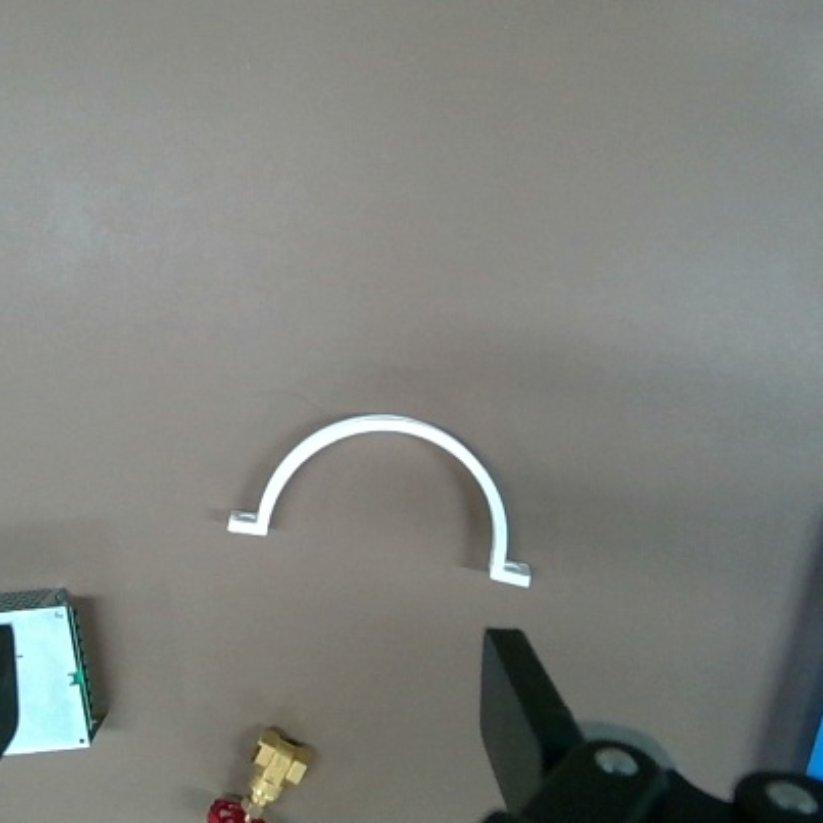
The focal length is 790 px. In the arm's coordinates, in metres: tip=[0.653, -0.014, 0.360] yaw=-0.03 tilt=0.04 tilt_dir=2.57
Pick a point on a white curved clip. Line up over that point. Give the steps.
White curved clip: at (503, 568)
Where the gripper would land: (305, 429)
Gap right in the image ≈ 0.128 m
Gap up in the image ≈ -0.090 m
Image right, in the arm's axes = (cos(yaw), sin(yaw)) = (cos(-0.03), sin(-0.03)) = (1.000, -0.030)
Image up, in the arm's axes = (-sin(yaw), cos(yaw)) = (0.030, 1.000)
Move = gap right * image right + gap up * image up = 0.128 * (1.000, -0.030) + (-0.090) * (0.030, 1.000) = (0.125, -0.094) m
Goal = tip + move = (0.653, -0.014) + (0.125, -0.094) = (0.778, -0.108) m
Length of the move = sqrt(0.125^2 + (-0.094)^2) = 0.156 m
Lined up already (within 0.02 m)? 0.156 >= 0.02, so no
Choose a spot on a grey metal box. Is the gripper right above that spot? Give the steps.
Grey metal box: at (58, 719)
Where the gripper would land: (305, 429)
Gap right in the image ≈ -0.164 m
Gap up in the image ≈ -0.187 m
Image right, in the arm's axes = (cos(yaw), sin(yaw)) = (cos(-0.03), sin(-0.03)) = (1.000, -0.030)
Image up, in the arm's axes = (-sin(yaw), cos(yaw)) = (0.030, 1.000)
Move = gap right * image right + gap up * image up = -0.164 * (1.000, -0.030) + (-0.187) * (0.030, 1.000) = (-0.170, -0.182) m
Goal = tip + move = (0.653, -0.014) + (-0.170, -0.182) = (0.483, -0.196) m
Length of the move = sqrt((-0.170)^2 + (-0.182)^2) = 0.249 m
Lined up (within 0.02 m)? 0.249 >= 0.02, so no
